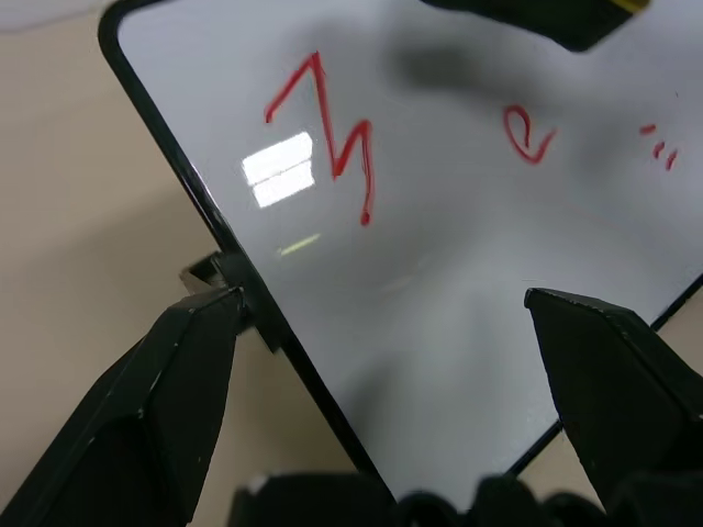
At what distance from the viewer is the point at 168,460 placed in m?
0.06

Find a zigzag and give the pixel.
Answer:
[338,167]

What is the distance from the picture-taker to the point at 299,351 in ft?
0.43

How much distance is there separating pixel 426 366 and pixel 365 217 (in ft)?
0.17

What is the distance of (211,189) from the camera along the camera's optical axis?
0.13 m

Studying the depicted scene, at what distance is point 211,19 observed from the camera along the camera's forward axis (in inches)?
5.10

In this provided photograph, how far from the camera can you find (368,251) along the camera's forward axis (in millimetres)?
142

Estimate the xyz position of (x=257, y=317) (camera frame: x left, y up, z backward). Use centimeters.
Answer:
(2.7, -1.5, -12.7)

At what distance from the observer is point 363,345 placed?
138 mm

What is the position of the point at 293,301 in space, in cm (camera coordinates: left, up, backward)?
(1.7, -1.1, -13.1)

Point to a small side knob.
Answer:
[209,273]

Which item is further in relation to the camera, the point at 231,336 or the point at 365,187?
the point at 365,187

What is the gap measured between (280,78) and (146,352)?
101 millimetres

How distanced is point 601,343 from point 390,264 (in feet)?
0.25

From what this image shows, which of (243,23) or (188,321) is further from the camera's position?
(243,23)

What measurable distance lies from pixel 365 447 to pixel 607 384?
0.08m

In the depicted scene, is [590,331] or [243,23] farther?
[243,23]

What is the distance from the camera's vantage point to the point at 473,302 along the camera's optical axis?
15.1 centimetres

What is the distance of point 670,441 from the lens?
0.06m
